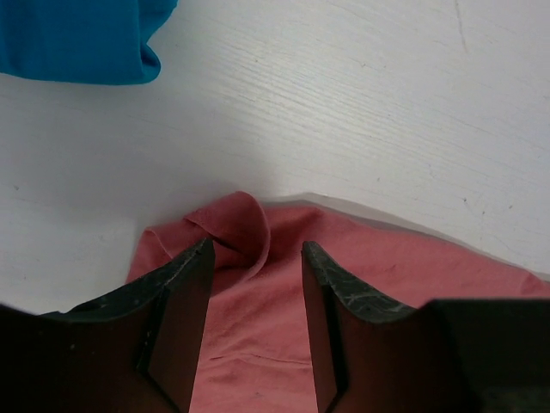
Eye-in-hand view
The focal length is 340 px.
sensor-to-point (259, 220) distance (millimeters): 165
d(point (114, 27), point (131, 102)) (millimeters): 44
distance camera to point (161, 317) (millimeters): 82
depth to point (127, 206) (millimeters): 160
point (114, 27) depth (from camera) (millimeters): 102
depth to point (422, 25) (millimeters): 157
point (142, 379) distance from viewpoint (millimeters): 71
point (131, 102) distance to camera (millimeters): 143
